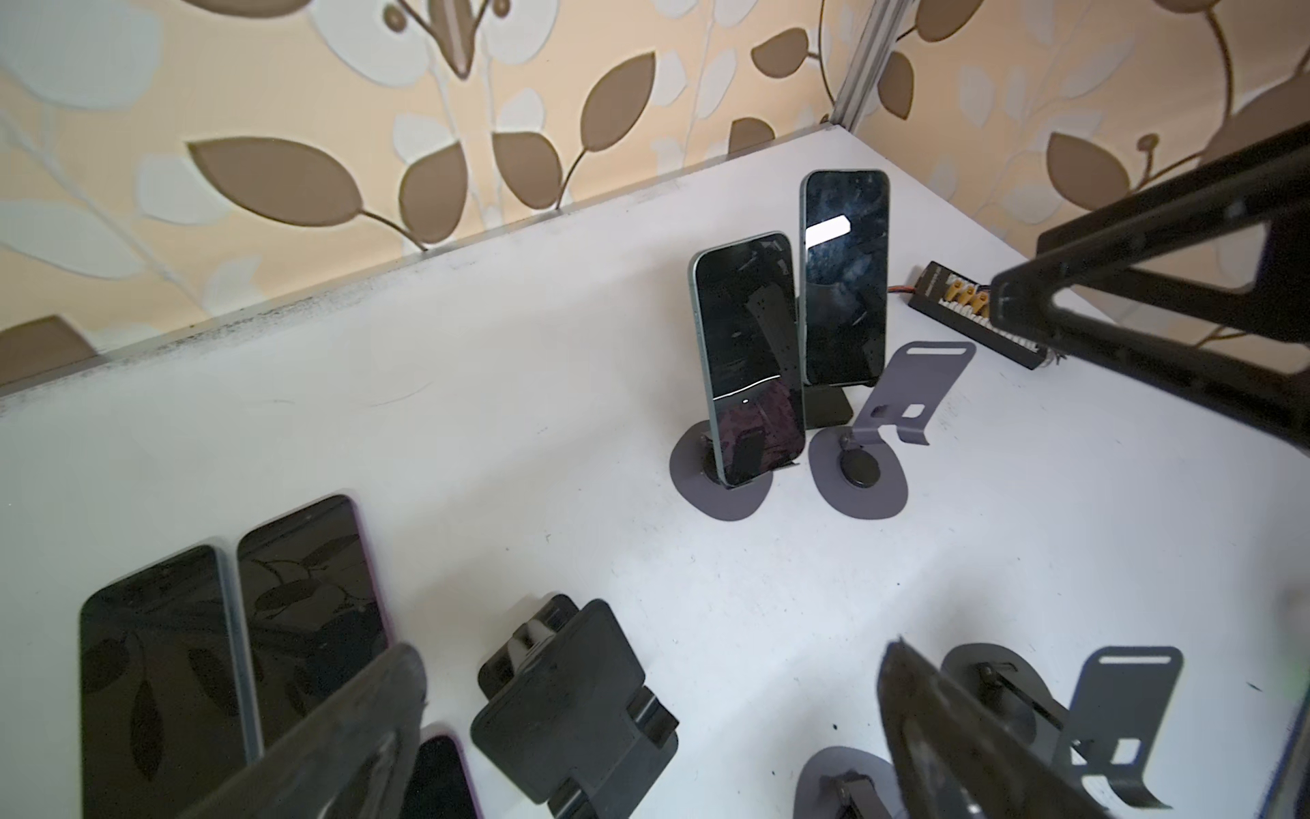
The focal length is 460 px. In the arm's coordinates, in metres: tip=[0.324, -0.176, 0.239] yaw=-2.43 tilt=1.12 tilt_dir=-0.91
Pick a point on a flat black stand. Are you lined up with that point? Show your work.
Flat black stand: pixel (574, 710)
Going straight down, the gripper lands at: (618, 730)
Gap right in the image ≈ -0.022 m
Gap up in the image ≈ 0.005 m
Image right, in the arm's axes = (cos(yaw), sin(yaw)) = (cos(-2.43), sin(-2.43)) = (-0.757, -0.653)
Image up, in the arm's axes = (-sin(yaw), cos(yaw)) = (0.653, -0.757)
Move = gap right × image right + gap up × image up = -0.022 × (-0.757, -0.653) + 0.005 × (0.653, -0.757) = (0.020, 0.011) m
New position = tip + move = (0.324, -0.176) + (0.020, 0.011) = (0.344, -0.165) m
Length of the move = √(0.020² + 0.011²) = 0.023 m
Lined up (within 0.02 m)? 0.023 ≥ 0.02, so no
